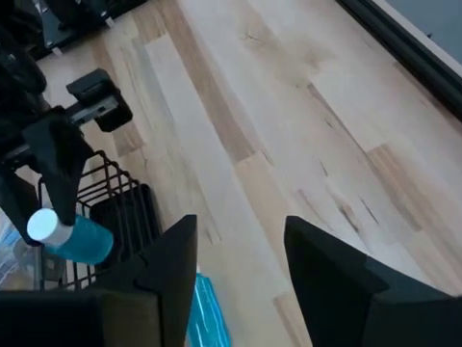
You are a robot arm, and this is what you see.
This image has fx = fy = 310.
How wide do my fingers need to spread to hold the white cap (centimetres)? Roughly is fine. Digits only. -> 2
Length of the white cap (centimetres)? Roughly is fine. Digits only. -> 3
